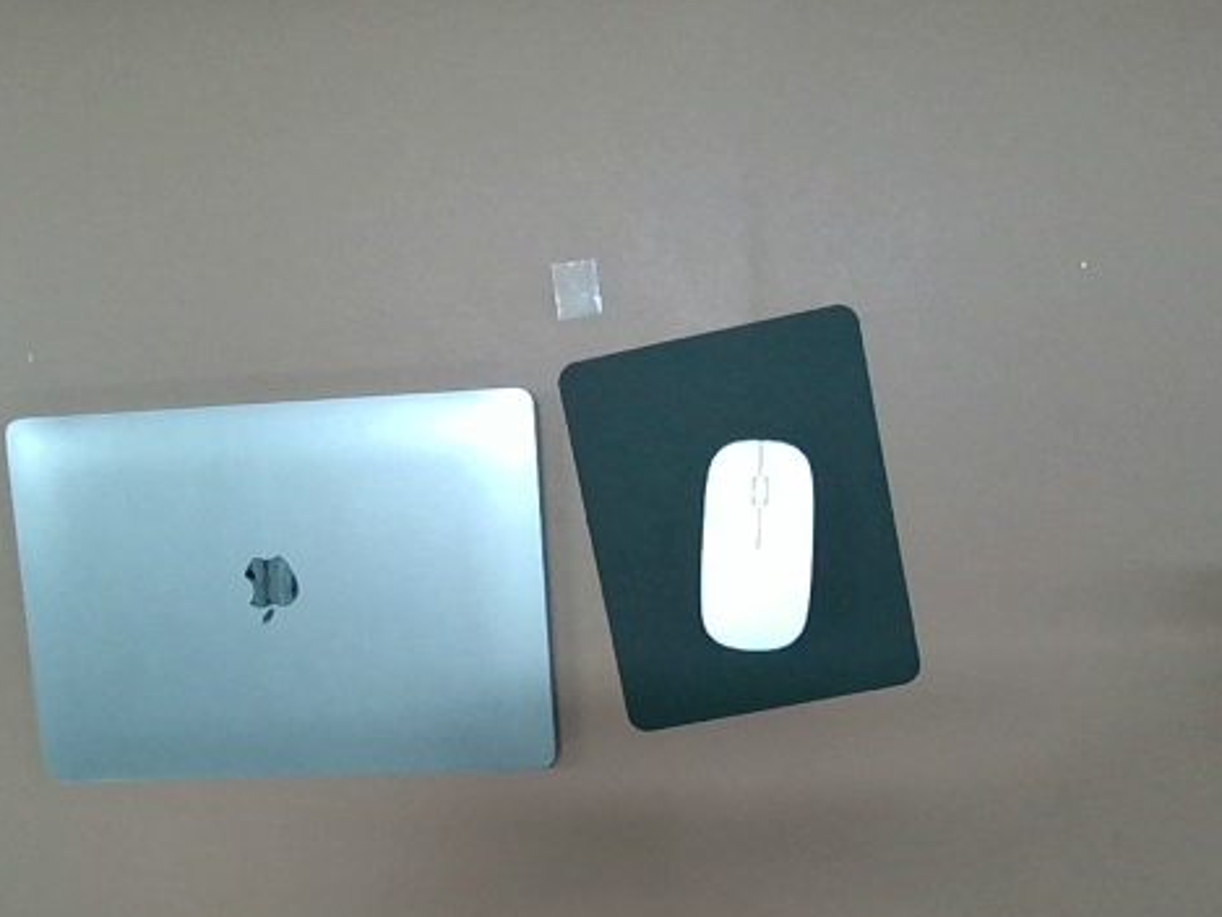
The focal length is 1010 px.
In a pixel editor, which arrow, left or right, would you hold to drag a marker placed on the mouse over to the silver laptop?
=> left
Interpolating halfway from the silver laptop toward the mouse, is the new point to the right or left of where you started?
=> right
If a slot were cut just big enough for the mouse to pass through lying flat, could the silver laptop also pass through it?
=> no
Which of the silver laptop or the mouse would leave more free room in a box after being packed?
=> the mouse
